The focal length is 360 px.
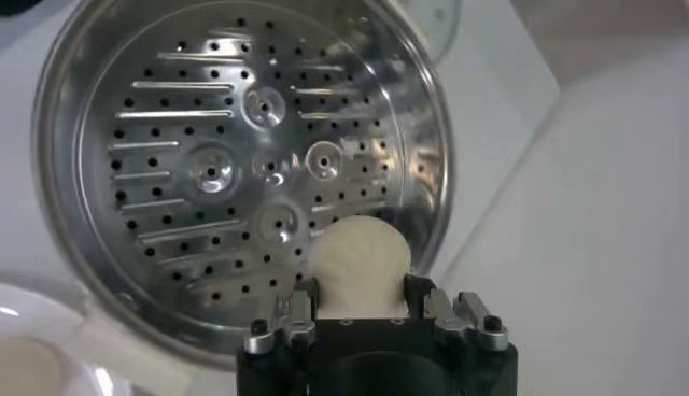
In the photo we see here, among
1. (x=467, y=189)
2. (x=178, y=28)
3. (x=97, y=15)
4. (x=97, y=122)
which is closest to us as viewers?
(x=97, y=15)

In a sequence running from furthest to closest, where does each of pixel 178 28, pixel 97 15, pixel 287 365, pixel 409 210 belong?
pixel 409 210 → pixel 178 28 → pixel 97 15 → pixel 287 365

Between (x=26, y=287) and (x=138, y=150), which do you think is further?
(x=26, y=287)

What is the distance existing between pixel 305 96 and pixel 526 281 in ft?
1.258

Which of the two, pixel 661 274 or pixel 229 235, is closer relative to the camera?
pixel 229 235

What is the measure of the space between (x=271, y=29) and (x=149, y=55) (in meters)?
0.103

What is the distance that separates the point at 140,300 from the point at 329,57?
25.9 centimetres

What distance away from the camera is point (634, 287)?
1.246 ft

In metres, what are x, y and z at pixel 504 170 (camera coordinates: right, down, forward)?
(0.288, -0.062, 0.648)

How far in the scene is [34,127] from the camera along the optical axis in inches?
7.48

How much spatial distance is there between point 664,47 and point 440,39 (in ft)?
1.330

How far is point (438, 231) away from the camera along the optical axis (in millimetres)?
320

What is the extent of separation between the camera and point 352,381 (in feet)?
0.414

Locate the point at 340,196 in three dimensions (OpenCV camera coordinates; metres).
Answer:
(-0.006, -0.008, 0.335)

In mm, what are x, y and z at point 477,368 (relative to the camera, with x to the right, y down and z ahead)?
(51, 64, 137)

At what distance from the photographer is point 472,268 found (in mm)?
570

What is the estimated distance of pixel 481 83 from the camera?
0.624 meters

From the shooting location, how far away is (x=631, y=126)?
541mm

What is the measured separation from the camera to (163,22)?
0.870 ft

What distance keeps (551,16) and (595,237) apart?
0.533 m

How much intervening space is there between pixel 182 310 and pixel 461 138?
0.499m

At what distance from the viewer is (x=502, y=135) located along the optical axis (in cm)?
64.5

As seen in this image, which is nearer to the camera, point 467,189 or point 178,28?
point 178,28
